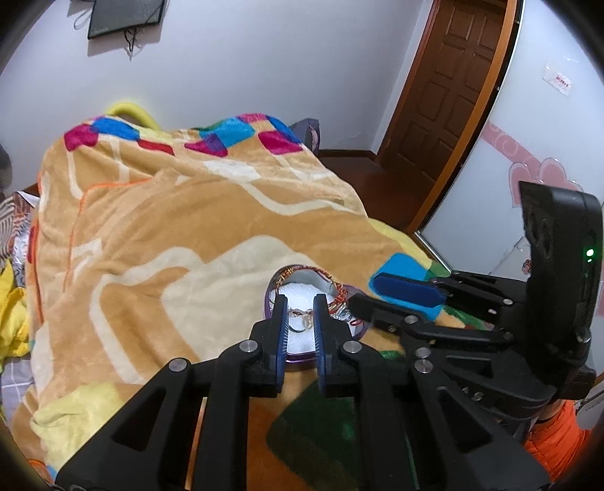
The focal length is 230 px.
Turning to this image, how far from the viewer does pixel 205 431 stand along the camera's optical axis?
0.135 ft

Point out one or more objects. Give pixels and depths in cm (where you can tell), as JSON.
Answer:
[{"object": "thin ring", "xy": [299, 319]}, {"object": "brown door", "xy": [449, 87], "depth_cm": 120.0}]

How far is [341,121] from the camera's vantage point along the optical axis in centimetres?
168.0

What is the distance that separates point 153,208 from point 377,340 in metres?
0.29

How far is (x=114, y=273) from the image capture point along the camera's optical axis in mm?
186

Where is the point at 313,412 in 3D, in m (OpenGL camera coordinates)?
(0.009, -0.137, -0.152)

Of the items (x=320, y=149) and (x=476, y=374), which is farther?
(x=320, y=149)

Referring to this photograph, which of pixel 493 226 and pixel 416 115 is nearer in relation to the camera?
pixel 493 226

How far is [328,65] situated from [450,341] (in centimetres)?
170.8

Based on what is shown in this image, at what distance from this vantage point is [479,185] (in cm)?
85.0

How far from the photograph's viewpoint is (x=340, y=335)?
0.09 m

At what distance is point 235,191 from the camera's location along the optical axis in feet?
0.99

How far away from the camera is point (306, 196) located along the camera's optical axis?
374 millimetres

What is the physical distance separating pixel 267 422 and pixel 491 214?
3.878 feet

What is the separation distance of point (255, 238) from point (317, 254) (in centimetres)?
7.6

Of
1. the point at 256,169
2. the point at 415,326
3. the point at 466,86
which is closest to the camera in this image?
the point at 415,326

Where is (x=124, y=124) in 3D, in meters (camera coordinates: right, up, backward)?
(-0.479, 0.319, -0.423)

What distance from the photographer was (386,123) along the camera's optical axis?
184.3 cm
